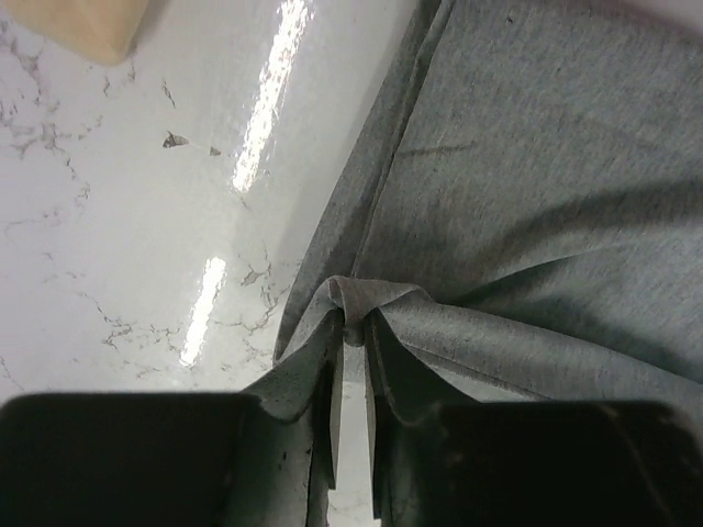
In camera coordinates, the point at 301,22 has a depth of 0.13 m.
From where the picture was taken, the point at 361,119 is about 0.15 m away.
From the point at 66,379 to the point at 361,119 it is 0.24 m.
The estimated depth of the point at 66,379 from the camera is 0.26 m.
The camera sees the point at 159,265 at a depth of 0.20 m.
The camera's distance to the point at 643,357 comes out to 0.22 m.
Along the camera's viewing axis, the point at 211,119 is 0.15 m out.
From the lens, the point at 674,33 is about 0.13 m away.
